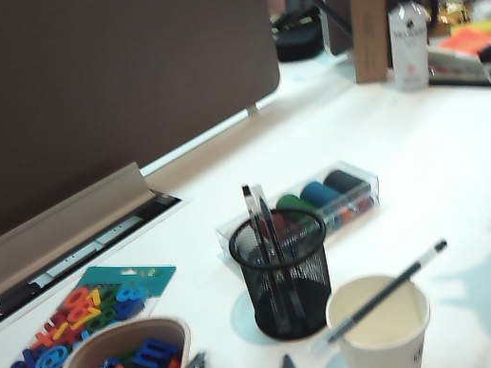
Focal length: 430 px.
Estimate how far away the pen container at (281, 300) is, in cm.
40.7
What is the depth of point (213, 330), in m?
0.440
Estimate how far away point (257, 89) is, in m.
0.931
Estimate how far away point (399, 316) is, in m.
0.352
